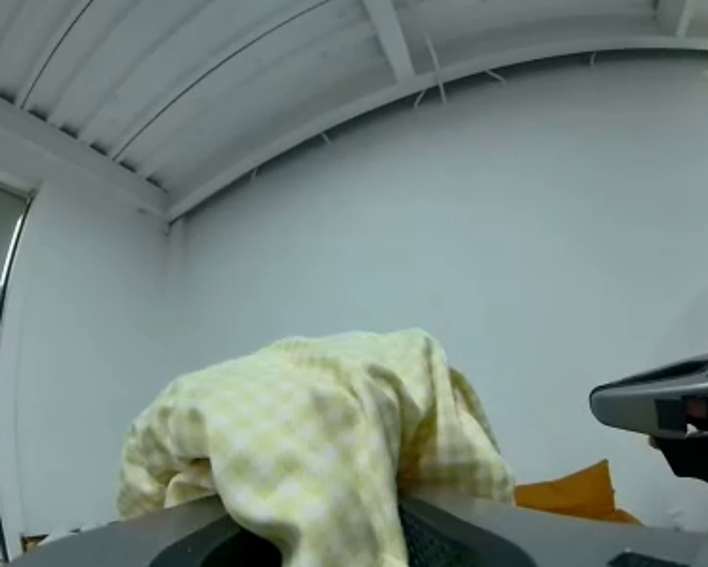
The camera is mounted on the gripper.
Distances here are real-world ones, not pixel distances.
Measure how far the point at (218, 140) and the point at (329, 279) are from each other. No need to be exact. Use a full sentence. The direct distance between the point at (218, 140) and the point at (329, 279) works out to 1.2 meters.
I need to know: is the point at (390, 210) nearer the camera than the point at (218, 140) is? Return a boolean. true
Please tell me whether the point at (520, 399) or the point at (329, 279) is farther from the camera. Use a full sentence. Measured from the camera, the farther of the point at (520, 399) and the point at (329, 279) is the point at (329, 279).
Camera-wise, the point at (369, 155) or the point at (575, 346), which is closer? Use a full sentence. Comparing how far the point at (369, 155) and the point at (575, 346) are from the camera, the nearer is the point at (575, 346).
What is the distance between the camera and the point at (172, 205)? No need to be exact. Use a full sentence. The estimated depth of the point at (172, 205) from the camera is 1.8 meters.
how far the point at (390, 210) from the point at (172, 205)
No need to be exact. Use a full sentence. Taking depth into account, the point at (390, 210) and the point at (172, 205) are 1.5 meters apart.
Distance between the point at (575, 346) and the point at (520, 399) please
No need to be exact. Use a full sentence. The distance of the point at (575, 346) from the point at (520, 399) is about 0.3 meters.
